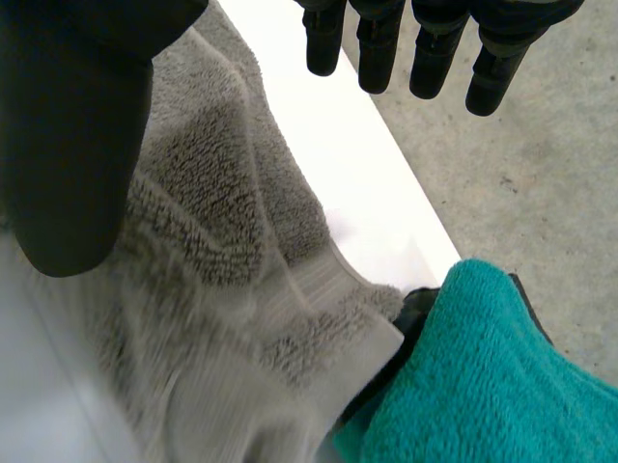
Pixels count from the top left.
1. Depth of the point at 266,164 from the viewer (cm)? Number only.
24.9
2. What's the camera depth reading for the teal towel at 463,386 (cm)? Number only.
15.8
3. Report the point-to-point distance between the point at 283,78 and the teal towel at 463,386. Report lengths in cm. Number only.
29.5
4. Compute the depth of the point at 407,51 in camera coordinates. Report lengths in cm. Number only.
56.5
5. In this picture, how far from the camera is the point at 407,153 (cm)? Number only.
59.5
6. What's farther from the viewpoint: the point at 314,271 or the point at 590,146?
point at 590,146
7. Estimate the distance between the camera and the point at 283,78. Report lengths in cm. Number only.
35.2
